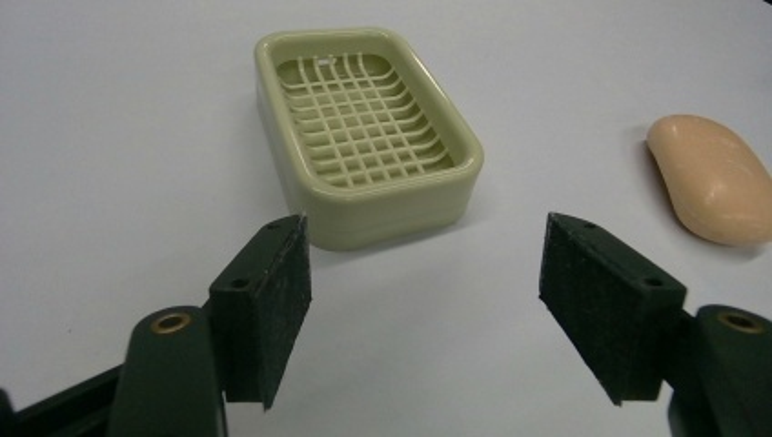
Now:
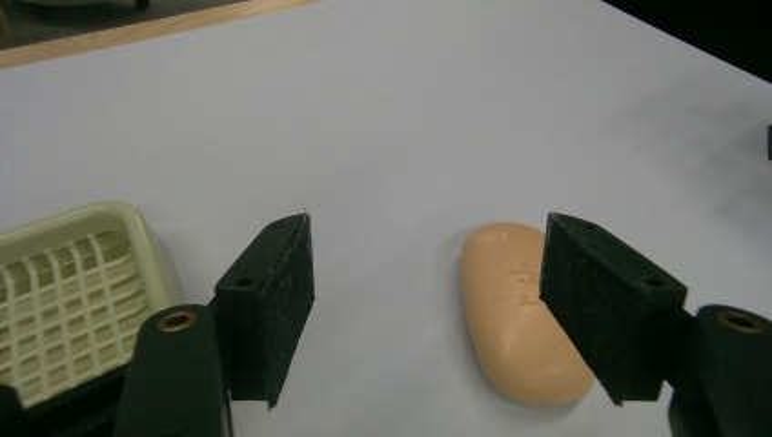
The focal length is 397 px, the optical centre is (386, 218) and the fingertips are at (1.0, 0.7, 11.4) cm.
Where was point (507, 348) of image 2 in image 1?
[711, 195]
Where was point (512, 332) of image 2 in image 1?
[720, 183]
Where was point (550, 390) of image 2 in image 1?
[741, 232]
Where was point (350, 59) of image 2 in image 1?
out of view
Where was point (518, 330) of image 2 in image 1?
[726, 182]
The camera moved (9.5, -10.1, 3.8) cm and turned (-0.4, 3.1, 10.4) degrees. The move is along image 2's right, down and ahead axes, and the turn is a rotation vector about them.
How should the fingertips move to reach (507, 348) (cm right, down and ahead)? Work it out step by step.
Match in image 1: (711, 195)
Lens distortion: small
Without the rotation = (711, 195) rotated by (0.4, -3.1, -10.4) degrees = (668, 139)
Disparity in y = 139 - 348 = -209 px
Pixels from centre = 139 - 218 = -79 px
Depth = (focal length * move down - pixels from centre * move ahead) / disparity = (397 * (-10.1) - (-79) * 3.8) / (-209) = (-4009.7 - (-300.2)) / (-209) = -3709.5 / (-209) = 17.7 cm
Right of the camera = (x - centre x) * depth / focal length = (507 - 386) * 17.7 / 397 = 5.4 cm
Down from the camera = (y - centre y) * depth / focal length = (348 - 218) * 17.7 / 397 = 5.8 cm
Offset = (right, down, depth) - fingertips = (5.4, 5.8, 17.7) - (1.0, 0.7, 11.4) = (4.4, 5.1, 6.3) cm
Between the fingers? no
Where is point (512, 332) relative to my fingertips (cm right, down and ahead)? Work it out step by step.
Match in image 1: (720, 183)
Lens distortion: small
Without the rotation = (720, 183) rotated by (0.4, -3.1, -10.4) degrees = (674, 126)
Disparity in y = 126 - 332 = -206 px
Pixels from centre = 126 - 218 = -92 px
Depth = (focal length * move down - pixels from centre * move ahead) / disparity = (397 * (-10.1) - (-92) * 3.8) / (-206) = (-4009.7 - (-349.6)) / (-206) = -3660.1 / (-206) = 17.8 cm
Right of the camera = (x - centre x) * depth / focal length = (512 - 386) * 17.8 / 397 = 5.6 cm
Down from the camera = (y - centre y) * depth / focal length = (332 - 218) * 17.8 / 397 = 5.1 cm
Offset = (right, down, depth) - fingertips = (5.6, 5.1, 17.8) - (1.0, 0.7, 11.4) = (4.6, 4.4, 6.4) cm
Between the fingers? no
